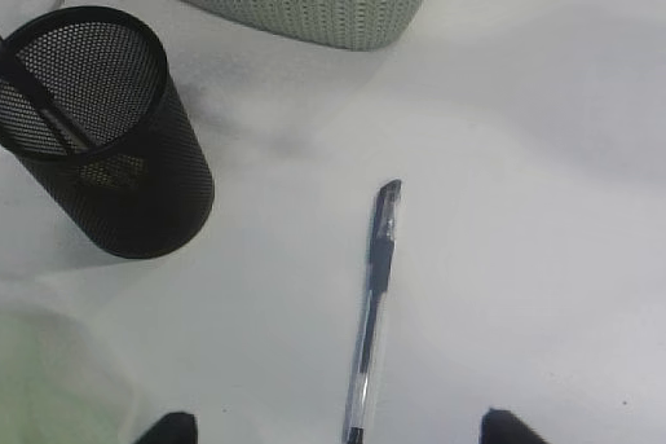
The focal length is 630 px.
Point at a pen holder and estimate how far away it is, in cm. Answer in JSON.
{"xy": [98, 130], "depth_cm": 35.0}
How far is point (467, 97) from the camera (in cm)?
39.3
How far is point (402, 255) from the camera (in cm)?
35.7
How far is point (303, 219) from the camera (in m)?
0.37
